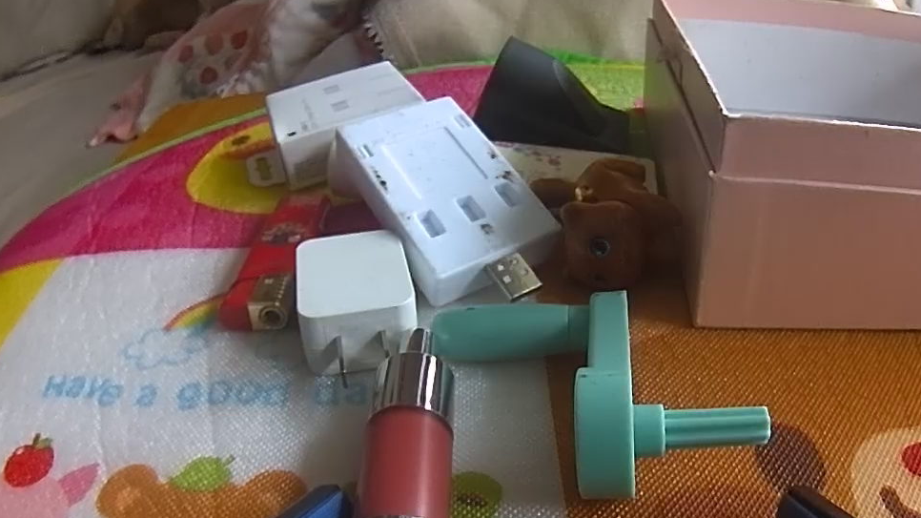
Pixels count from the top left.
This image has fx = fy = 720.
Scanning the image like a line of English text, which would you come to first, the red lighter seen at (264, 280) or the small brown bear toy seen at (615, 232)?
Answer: the red lighter
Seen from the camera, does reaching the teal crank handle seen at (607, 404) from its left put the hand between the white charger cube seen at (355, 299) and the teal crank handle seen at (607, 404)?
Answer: yes
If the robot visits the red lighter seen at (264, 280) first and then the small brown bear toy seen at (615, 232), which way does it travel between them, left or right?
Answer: right
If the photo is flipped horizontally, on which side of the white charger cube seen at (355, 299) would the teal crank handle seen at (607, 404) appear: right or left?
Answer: left
